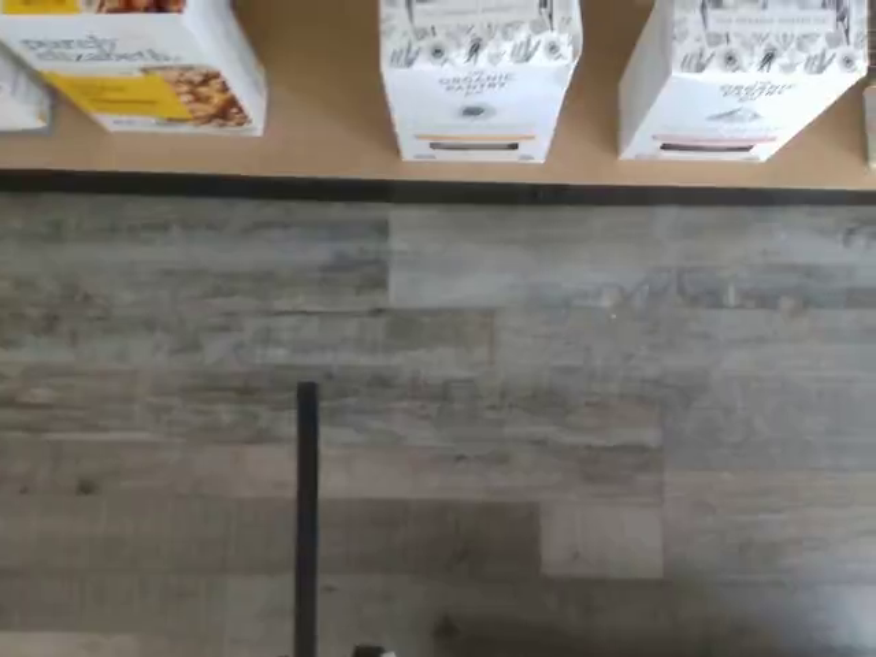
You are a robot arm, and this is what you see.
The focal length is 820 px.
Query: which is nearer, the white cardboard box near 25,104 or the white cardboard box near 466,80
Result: the white cardboard box near 466,80
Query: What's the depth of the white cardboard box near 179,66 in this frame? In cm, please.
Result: ~56.1 cm
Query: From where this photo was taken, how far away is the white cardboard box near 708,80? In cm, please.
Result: ~51.6 cm
